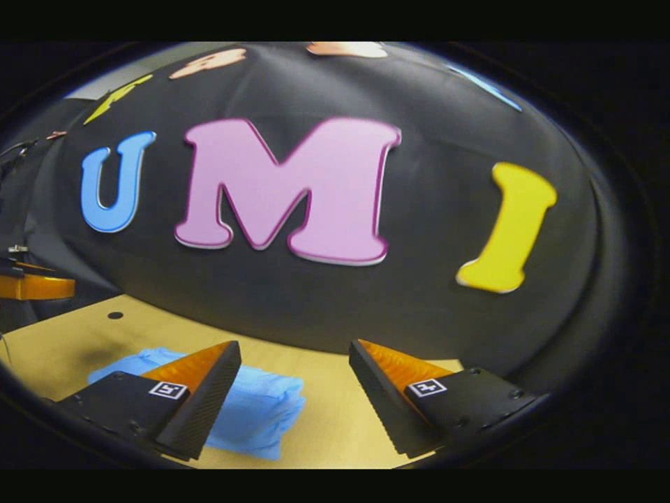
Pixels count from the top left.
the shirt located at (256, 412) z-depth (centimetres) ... 28.6
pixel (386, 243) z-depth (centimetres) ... 36.4
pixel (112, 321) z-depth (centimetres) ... 37.6
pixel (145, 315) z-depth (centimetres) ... 47.7
